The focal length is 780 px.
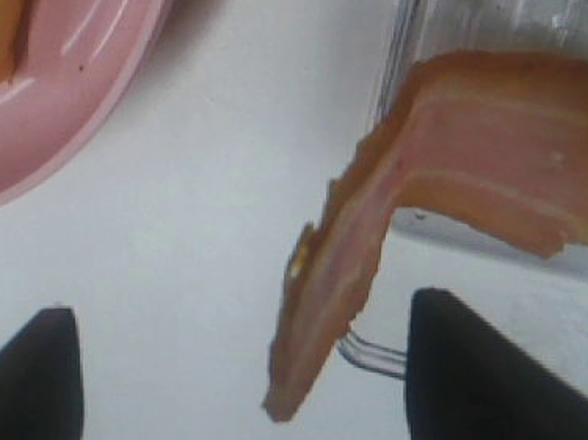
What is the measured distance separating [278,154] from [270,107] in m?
0.014

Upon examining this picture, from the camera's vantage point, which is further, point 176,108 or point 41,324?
point 176,108

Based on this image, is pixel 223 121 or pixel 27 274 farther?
pixel 27 274

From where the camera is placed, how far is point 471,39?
190 millimetres

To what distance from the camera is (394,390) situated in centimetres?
24.0

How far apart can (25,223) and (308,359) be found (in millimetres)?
139

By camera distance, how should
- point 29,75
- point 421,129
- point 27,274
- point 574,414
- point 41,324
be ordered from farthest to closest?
point 27,274 → point 29,75 → point 421,129 → point 41,324 → point 574,414

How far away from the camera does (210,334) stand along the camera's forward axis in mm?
243

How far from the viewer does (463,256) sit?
217mm

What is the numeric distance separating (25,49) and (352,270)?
12.1 centimetres

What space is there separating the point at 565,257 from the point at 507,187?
3.2 centimetres

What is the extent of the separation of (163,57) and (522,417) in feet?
0.487

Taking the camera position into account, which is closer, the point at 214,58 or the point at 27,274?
the point at 214,58

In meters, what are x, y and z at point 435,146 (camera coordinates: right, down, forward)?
(0.033, -0.018, 0.188)

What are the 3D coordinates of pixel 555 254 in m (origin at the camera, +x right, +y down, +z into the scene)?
(0.067, 0.008, 0.211)

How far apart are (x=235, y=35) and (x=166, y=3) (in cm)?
3.3

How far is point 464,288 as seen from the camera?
22.1 cm

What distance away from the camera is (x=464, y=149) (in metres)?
0.189

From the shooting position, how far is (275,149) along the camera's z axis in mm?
213

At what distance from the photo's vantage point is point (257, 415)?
0.253 meters

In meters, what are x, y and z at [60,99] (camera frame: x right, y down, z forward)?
(-0.064, -0.033, 0.208)

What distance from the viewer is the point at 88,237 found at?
0.236 meters

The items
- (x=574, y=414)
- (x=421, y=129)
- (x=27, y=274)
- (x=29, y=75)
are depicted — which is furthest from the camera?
(x=27, y=274)
